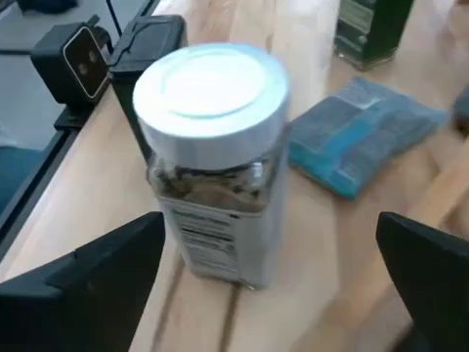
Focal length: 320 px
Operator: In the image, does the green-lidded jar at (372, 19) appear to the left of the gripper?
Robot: No
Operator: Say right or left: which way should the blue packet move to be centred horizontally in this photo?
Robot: Left
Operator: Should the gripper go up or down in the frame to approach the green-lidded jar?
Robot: Up
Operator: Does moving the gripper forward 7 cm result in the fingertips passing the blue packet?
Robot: No
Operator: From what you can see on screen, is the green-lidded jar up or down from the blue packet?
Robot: Up
